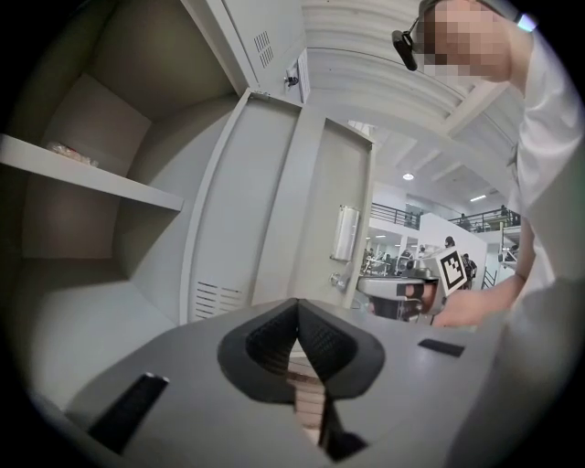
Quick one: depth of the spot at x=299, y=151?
18.4cm
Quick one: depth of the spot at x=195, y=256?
16.5cm
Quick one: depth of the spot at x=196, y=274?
16.6cm
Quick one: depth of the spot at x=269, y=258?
17.6cm
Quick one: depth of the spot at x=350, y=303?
20.4cm
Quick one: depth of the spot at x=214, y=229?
17.0cm
